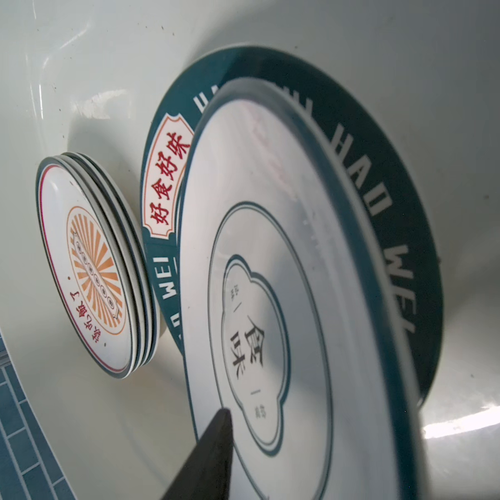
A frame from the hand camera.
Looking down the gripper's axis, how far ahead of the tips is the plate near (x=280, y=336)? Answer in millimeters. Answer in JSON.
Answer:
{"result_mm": 29}
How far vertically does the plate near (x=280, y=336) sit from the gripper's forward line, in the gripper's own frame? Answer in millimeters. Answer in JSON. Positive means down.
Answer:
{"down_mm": -8}
